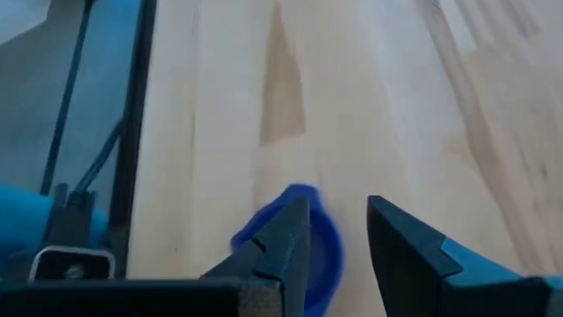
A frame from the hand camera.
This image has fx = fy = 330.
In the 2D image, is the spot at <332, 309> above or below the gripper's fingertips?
below

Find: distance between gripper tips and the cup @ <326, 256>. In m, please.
0.052 m

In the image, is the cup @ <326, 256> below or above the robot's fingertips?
below

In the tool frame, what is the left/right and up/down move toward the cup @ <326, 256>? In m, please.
left: 0.004 m, then down: 0.042 m

